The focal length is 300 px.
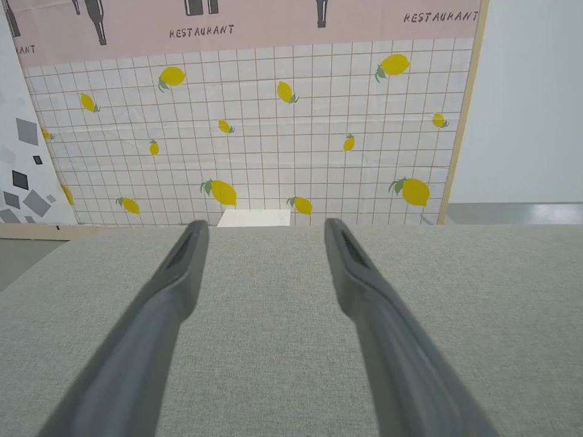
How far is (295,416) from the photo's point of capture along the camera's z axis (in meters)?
0.210

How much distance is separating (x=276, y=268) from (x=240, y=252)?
0.062 meters

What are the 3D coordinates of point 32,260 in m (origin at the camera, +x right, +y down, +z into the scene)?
(-0.963, 0.160, 0.990)

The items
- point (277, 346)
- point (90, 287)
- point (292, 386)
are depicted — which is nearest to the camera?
point (292, 386)

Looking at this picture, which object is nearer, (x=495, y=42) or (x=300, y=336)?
(x=300, y=336)

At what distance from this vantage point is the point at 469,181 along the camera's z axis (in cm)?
114.7

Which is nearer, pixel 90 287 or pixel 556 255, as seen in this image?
pixel 90 287

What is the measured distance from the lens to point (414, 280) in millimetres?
335

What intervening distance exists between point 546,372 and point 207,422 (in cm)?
25.4

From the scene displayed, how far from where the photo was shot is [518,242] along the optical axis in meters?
0.407

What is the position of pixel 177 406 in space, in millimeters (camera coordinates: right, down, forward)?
(-84, 140, 213)

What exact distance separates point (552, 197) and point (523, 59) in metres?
0.529

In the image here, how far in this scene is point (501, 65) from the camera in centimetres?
95.9

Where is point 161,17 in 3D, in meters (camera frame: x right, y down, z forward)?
(-0.344, -0.538, 0.733)

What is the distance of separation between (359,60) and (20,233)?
4.634 feet

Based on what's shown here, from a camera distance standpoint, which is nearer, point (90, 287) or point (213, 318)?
point (213, 318)

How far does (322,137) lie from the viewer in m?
0.892

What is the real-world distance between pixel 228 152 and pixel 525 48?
0.960 metres

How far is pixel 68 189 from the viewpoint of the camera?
98.0cm

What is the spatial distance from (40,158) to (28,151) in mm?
47

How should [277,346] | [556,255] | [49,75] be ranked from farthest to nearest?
[49,75]
[556,255]
[277,346]

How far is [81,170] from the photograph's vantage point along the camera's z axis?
0.944m

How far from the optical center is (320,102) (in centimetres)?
84.5
